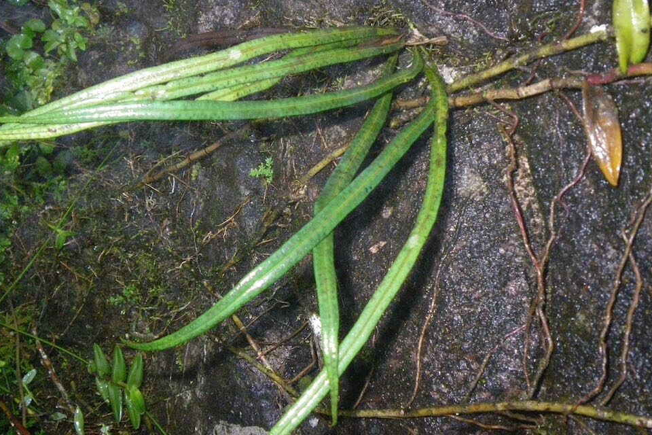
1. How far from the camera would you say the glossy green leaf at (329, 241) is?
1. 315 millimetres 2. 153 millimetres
1. 315 millimetres
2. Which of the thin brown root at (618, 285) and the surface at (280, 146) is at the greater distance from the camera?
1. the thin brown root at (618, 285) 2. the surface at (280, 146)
2. the surface at (280, 146)
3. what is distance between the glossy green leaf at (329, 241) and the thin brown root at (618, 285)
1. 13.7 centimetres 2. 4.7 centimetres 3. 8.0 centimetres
1. 13.7 centimetres
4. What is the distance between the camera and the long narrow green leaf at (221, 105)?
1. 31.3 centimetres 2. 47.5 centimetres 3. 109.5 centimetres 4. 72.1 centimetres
1. 31.3 centimetres
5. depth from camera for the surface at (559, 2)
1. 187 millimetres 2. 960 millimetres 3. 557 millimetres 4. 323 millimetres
4. 323 millimetres
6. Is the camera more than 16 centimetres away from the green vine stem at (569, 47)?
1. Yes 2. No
1. Yes
